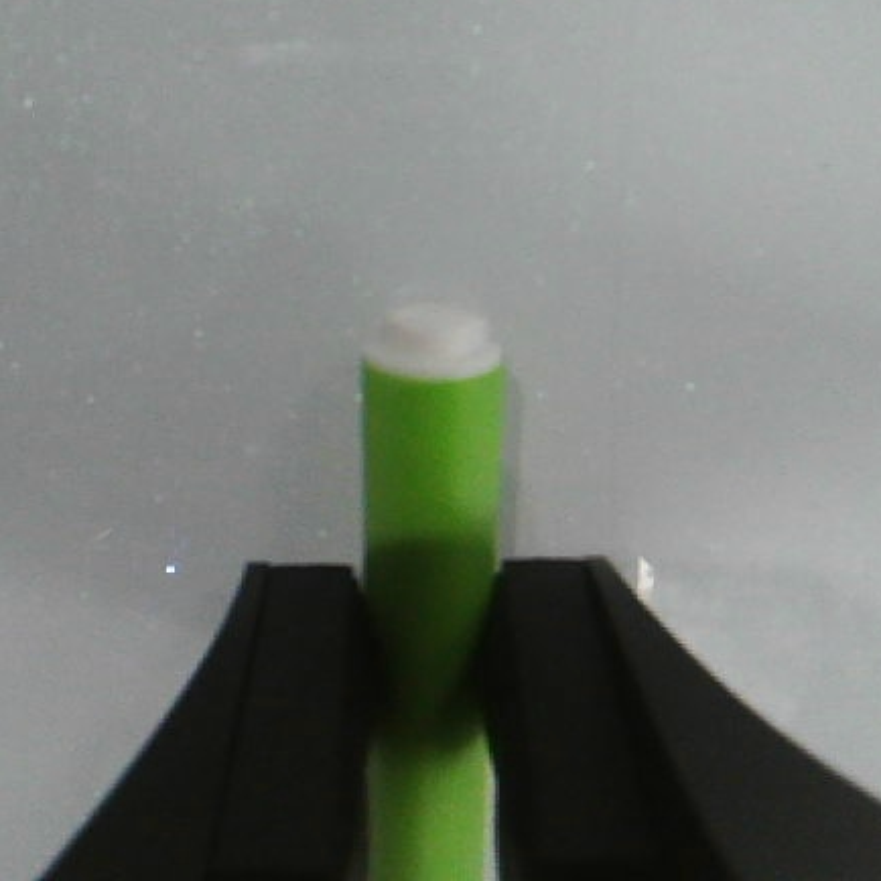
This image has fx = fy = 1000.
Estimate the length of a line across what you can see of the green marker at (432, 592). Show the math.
Actual span ≈ 1.3 cm
Edges: (366, 592), (488, 592)
Span in the image = 488 − 366 = 122 px
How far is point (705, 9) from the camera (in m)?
0.108
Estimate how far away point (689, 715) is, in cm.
8.3
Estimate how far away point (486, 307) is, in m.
0.116
